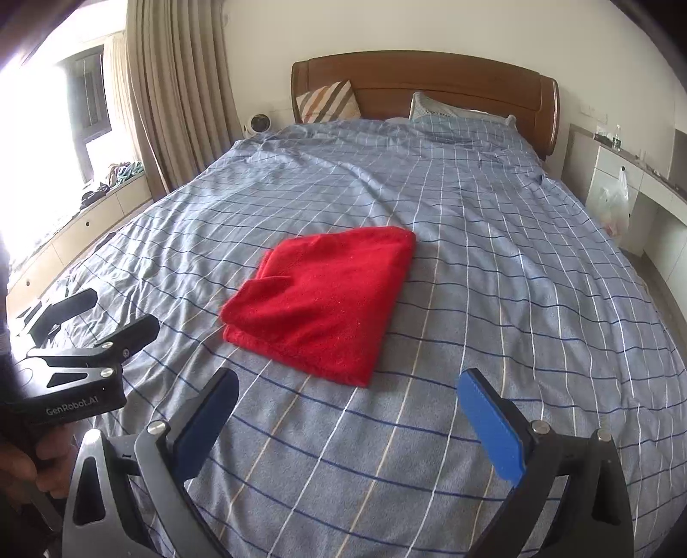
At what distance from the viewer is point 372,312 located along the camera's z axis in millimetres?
268

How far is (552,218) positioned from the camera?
0.488 m

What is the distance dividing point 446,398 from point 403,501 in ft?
0.346

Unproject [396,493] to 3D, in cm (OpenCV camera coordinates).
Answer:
(4.0, 15.6, 16.3)

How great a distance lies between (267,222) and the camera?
19.71 inches

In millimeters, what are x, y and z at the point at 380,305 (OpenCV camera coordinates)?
(36, 11, 280)

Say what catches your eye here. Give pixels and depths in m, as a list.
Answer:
- pillows (455, 114): 1.133 m

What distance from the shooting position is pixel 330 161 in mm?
811

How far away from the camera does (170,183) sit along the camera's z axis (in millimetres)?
1520

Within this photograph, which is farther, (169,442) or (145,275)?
(145,275)

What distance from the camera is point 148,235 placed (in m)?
0.540

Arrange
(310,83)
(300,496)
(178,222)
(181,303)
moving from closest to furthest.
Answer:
1. (300,496)
2. (181,303)
3. (178,222)
4. (310,83)

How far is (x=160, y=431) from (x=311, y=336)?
0.637ft

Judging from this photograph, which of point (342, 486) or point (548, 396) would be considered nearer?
point (342, 486)

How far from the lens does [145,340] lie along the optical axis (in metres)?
0.128

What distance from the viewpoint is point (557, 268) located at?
0.343 m

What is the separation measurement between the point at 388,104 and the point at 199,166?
1.516 m

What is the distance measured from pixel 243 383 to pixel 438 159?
0.961 meters
